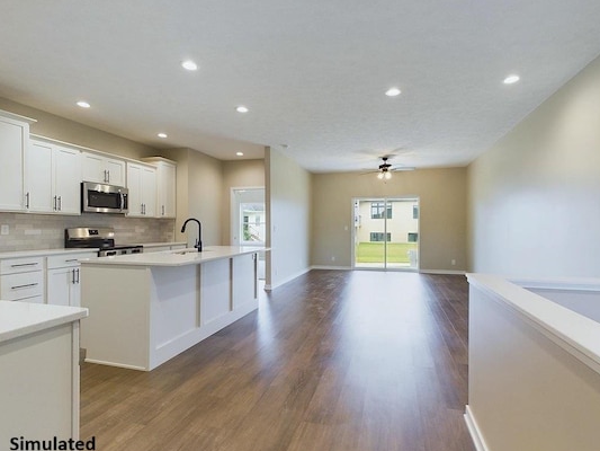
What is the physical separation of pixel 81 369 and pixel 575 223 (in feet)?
15.4

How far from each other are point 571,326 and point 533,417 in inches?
17.4

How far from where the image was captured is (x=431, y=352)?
9.84 feet

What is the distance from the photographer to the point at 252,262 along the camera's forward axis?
4.67 m

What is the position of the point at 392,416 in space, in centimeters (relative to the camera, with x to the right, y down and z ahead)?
(60, 124, 200)

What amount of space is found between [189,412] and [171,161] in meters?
5.04

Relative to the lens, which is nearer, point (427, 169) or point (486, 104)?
point (486, 104)

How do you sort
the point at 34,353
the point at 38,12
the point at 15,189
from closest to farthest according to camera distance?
1. the point at 34,353
2. the point at 38,12
3. the point at 15,189

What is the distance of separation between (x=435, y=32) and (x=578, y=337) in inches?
92.7

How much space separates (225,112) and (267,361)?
3.12m

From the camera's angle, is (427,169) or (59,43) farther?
(427,169)

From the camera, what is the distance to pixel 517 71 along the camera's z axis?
2984mm

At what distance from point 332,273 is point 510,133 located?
493cm

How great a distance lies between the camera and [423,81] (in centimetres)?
321

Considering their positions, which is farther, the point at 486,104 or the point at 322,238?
the point at 322,238

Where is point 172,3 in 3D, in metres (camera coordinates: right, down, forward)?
(-0.85, -1.48, 2.14)

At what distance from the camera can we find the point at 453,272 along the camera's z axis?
318 inches

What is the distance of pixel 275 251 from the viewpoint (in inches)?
251

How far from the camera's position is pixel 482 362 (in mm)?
1746

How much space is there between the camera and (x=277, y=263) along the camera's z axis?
6.49 meters

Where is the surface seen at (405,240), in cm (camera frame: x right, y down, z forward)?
(295, 43, 863)

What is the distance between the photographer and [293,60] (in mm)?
2838

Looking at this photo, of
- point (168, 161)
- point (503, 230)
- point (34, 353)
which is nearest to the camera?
point (34, 353)
